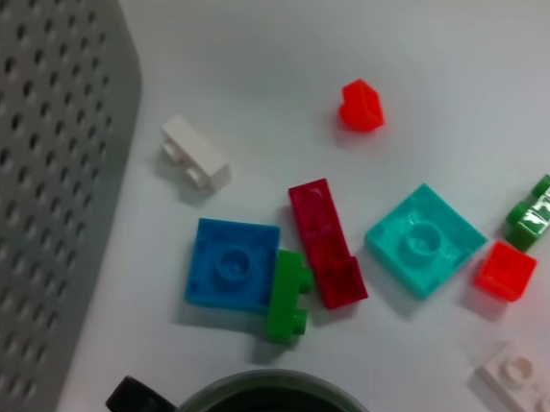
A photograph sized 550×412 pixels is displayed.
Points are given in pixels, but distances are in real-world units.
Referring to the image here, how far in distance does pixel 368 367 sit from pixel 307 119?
0.104 metres

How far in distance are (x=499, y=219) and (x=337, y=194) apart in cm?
6.2

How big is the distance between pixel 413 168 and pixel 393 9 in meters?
0.080

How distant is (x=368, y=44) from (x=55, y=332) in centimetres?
17.4

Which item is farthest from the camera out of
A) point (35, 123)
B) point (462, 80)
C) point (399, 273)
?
point (462, 80)

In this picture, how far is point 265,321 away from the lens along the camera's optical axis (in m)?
0.217

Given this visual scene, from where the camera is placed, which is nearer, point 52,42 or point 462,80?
point 52,42

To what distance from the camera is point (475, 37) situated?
25.9 centimetres

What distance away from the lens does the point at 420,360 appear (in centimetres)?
20.9

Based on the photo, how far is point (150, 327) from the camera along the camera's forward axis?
21.8 centimetres

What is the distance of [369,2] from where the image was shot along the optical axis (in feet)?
0.882

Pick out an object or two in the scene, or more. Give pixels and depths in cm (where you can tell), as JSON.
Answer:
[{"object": "glass teacup", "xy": [257, 410]}, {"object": "storage bin", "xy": [25, 161], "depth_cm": 15.6}]

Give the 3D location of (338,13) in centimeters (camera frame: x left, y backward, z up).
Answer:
(-2.9, -26.7, 8.7)

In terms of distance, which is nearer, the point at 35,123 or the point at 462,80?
the point at 35,123

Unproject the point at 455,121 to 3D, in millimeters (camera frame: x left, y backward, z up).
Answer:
(-74, -244, 35)

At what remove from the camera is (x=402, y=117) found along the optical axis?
0.246m

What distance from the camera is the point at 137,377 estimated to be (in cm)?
21.1

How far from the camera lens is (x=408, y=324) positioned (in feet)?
0.702
